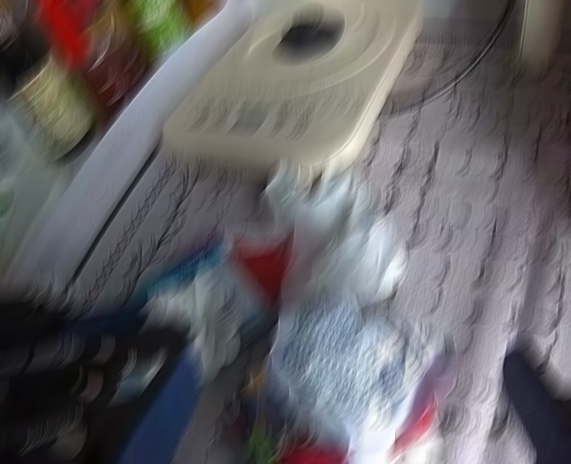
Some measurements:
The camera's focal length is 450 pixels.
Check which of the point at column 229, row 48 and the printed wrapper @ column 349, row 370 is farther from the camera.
The point at column 229, row 48.

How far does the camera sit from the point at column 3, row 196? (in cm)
40.6 cm.

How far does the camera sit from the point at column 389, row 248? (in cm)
23.4 cm.

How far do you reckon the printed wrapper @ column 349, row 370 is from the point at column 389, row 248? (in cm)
10.8 cm.

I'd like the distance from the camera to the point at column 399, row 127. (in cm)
30.6 cm.

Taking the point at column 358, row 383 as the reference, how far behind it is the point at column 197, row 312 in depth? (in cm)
8.8 cm.

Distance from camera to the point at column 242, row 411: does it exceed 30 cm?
No.

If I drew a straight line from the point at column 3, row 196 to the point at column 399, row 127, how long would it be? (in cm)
39.4 cm.

